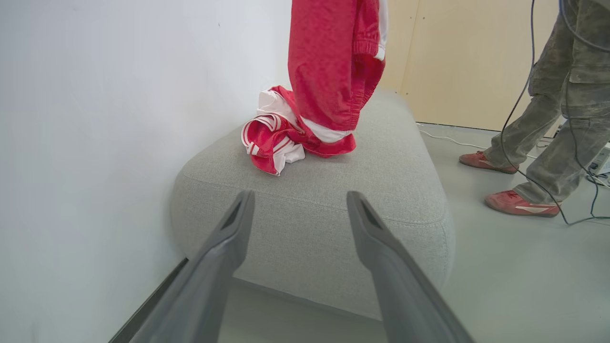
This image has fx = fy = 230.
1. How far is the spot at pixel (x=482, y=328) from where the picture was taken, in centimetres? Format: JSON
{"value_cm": 50.8}
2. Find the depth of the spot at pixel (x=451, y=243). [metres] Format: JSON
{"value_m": 0.369}
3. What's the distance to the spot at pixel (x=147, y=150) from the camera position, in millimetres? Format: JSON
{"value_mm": 446}
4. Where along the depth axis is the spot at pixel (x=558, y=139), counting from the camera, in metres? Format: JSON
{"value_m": 0.736}
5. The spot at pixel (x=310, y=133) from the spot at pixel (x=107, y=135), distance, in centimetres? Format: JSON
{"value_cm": 33.9}
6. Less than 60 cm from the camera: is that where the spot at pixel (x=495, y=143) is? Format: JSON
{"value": false}
